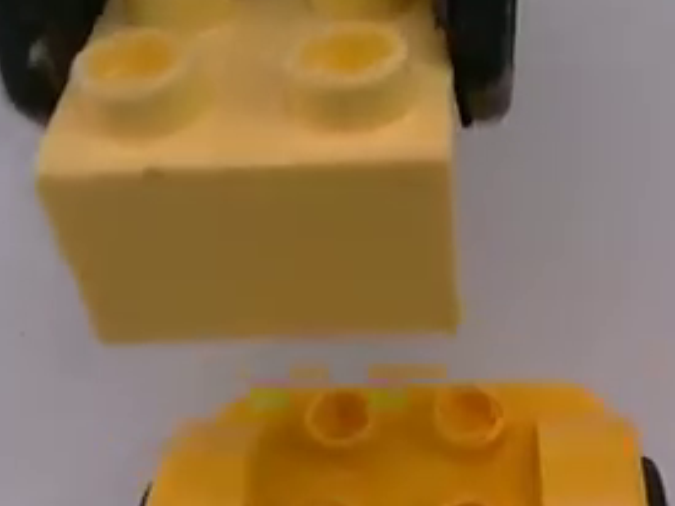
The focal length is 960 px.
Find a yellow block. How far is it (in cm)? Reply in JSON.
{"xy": [246, 148], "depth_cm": 7.2}
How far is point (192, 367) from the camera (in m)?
0.157
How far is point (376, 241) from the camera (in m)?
0.076
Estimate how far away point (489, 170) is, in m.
0.182
